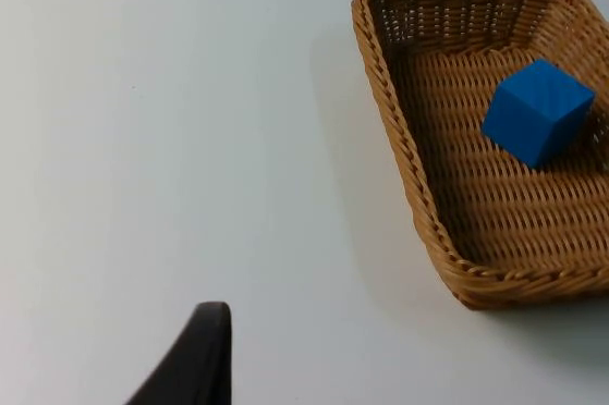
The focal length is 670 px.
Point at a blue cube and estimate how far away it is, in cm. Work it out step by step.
Position in the image: (538, 112)
Edges: (508, 152), (563, 72)
Size in the image = sqrt((563 - 508)^2 + (152 - 72)^2) = 97 px
Physical size: about 6.9 cm
Depth = focal length * physical size / size in the image = 670 * 6.9 / 97 = 47.7 cm
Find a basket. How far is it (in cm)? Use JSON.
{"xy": [391, 133], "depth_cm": 45.5}
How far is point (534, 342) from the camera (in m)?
0.422
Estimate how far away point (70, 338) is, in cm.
41.8
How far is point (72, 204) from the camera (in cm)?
48.5
